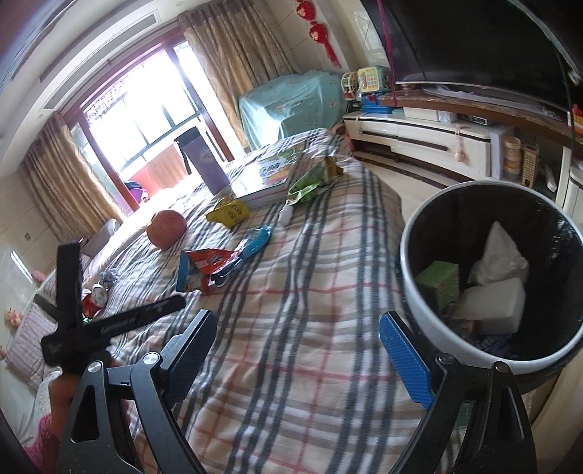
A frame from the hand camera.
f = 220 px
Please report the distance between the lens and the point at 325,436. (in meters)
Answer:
0.110 m.
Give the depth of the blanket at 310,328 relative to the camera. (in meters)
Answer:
0.181 m.
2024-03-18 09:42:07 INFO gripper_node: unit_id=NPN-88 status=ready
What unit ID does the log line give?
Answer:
The unit ID is NPN-88.
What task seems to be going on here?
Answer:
Someone seems to be using a hand-held gripper to pick up items from the bed and put them in the black container.
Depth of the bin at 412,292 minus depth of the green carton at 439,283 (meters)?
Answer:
-0.041 m.
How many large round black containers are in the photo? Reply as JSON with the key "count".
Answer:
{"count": 1}
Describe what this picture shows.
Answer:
A black gripper is held over a bed with a plaid cover and several small items scattered on it, in a bright room with sloped windows and a round black container to the right.
